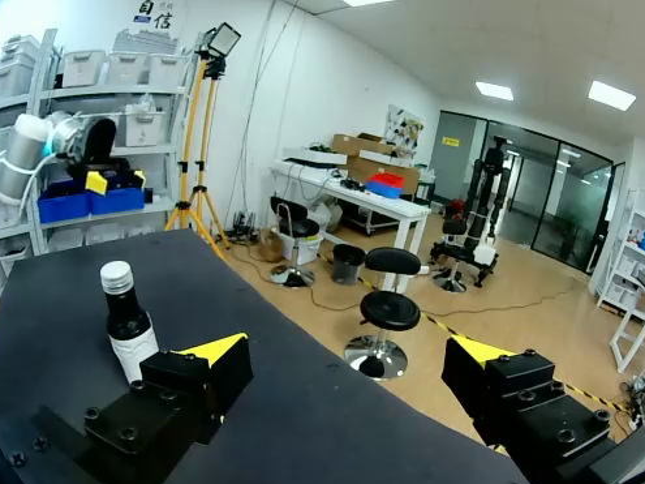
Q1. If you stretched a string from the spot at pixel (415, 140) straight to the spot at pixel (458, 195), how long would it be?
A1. Close to 136.6 cm.

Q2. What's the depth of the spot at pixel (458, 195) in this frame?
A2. About 473.6 cm.

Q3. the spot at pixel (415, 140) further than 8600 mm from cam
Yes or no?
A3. no

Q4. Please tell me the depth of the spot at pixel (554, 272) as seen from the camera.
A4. Looks like 301.8 cm.

